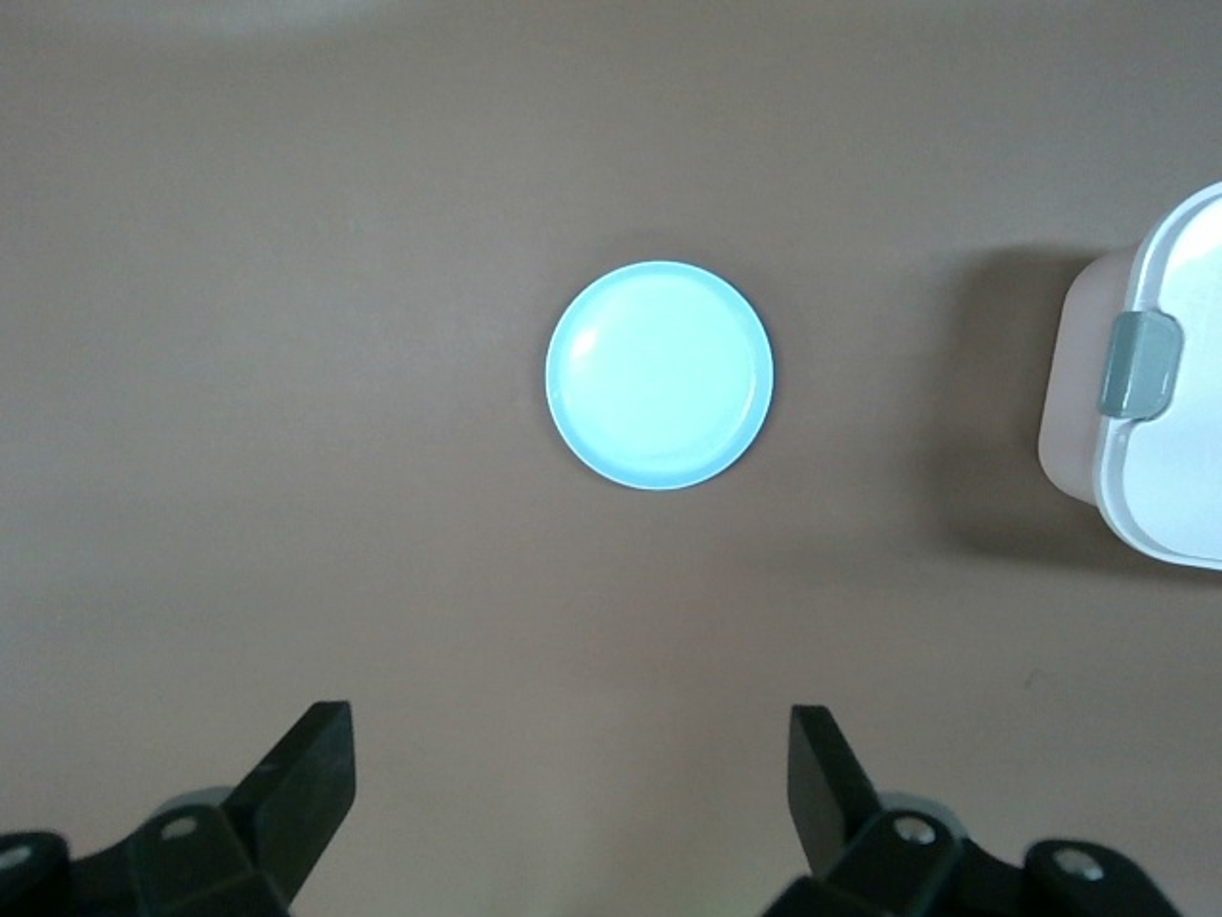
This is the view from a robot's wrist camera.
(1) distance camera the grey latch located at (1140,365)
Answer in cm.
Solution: 44.7 cm
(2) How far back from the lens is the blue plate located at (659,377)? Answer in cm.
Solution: 61.2 cm
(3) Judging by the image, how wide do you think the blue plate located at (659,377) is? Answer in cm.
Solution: 18.8 cm
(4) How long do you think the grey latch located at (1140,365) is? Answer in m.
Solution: 0.067 m
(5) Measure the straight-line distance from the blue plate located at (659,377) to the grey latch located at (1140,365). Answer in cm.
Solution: 32.9 cm
